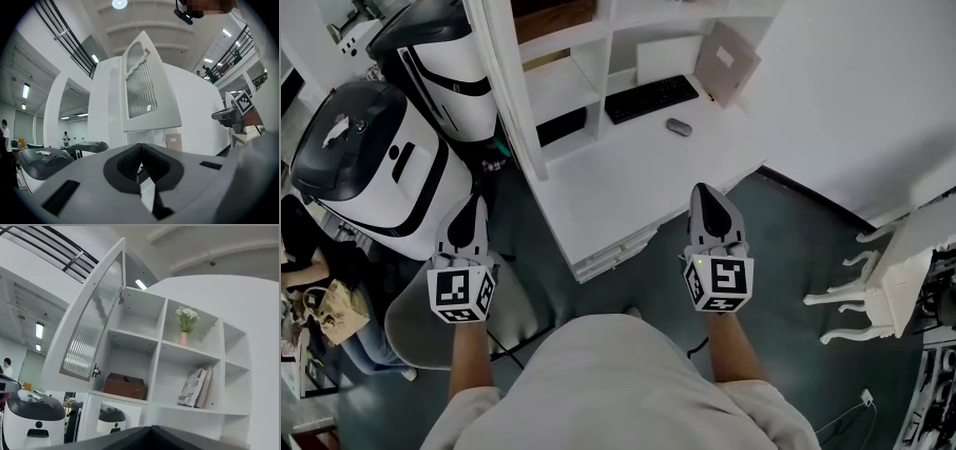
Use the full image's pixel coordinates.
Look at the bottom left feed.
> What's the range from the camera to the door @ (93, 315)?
16.2 inches.
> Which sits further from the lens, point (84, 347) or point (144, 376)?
Point (144, 376).
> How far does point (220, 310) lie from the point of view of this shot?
45.9 inches.
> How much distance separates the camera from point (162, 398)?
27.2 inches.
